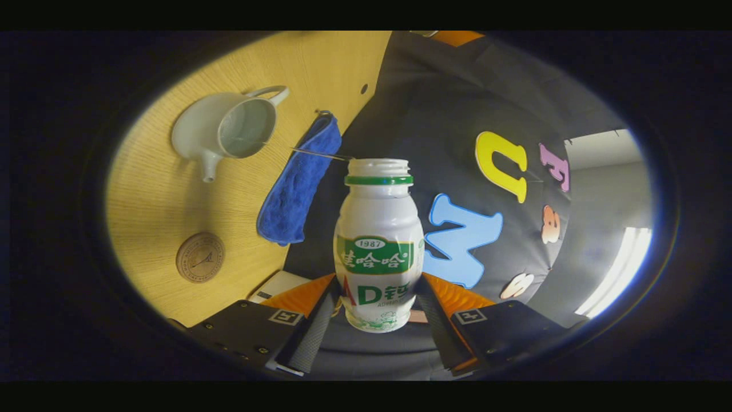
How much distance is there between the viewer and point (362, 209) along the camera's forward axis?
9.8 cm

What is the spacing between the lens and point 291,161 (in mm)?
307

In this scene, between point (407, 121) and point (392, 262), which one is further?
point (407, 121)

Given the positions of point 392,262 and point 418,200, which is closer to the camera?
point 392,262

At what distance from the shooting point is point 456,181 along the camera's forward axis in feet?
1.66

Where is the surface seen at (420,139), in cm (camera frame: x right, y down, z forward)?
(18.2, -30.7, 50.1)

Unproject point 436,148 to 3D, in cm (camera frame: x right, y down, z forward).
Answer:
(23.4, -27.2, 49.9)

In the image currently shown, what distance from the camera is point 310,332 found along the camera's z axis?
0.07 meters

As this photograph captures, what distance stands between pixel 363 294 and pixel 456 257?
523 millimetres

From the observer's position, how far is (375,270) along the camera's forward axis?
0.330 ft

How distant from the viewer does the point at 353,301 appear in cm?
11.4

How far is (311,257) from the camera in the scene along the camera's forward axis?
0.49m

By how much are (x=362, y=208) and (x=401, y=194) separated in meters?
0.03

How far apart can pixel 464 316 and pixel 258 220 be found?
33.7 centimetres

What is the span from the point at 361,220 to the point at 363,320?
9.7 cm

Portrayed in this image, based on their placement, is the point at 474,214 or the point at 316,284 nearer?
the point at 316,284

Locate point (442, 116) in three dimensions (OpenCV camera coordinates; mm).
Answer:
(294, -452, 490)

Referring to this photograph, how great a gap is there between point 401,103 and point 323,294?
28.30 inches

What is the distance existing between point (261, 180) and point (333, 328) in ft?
1.83

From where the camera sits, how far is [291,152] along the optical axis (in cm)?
29.7

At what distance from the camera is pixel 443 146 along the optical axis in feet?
1.62
